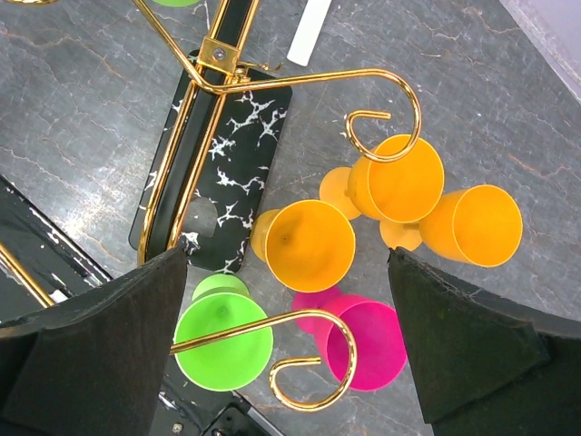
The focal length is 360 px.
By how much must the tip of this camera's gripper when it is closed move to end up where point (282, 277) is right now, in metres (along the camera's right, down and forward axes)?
(-0.005, 0.037, 0.178)

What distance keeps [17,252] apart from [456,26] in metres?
0.680

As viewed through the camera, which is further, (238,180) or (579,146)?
(579,146)

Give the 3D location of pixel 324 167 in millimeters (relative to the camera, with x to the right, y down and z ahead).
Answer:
(48, -72, 494)

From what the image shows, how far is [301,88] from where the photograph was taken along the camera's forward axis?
0.489 metres

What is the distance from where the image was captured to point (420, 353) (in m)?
0.115

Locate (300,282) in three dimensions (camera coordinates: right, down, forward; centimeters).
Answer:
(1.0, 6.1, 33.7)

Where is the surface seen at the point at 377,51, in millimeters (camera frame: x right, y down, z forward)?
(127, -245, 514)

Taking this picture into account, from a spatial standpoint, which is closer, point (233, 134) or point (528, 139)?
point (233, 134)

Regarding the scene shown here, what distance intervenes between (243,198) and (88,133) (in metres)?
0.206

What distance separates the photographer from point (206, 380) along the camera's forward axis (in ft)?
0.992

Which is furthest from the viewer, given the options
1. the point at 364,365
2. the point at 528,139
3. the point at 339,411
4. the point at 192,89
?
the point at 528,139

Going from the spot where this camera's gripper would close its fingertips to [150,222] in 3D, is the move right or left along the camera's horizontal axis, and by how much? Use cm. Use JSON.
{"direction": "left", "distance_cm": 7.3}

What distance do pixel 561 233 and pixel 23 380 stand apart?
71.1 cm

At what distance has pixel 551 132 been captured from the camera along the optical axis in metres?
0.575

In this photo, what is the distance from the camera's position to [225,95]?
19.4 cm

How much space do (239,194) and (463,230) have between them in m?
0.279

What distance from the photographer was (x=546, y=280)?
56.6 cm

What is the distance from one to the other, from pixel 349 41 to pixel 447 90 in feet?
0.553

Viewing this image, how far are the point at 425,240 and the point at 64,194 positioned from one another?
1.430ft

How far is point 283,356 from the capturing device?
0.476 metres

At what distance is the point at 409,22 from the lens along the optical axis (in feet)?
1.727

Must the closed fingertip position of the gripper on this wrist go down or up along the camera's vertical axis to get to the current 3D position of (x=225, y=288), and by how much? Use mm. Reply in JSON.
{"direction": "down", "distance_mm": 49}

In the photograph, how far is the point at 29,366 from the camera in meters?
0.060

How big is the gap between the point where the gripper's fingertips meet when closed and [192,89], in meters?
0.107

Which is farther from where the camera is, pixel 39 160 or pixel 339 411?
pixel 339 411

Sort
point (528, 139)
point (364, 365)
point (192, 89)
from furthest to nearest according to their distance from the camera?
point (528, 139) > point (364, 365) > point (192, 89)
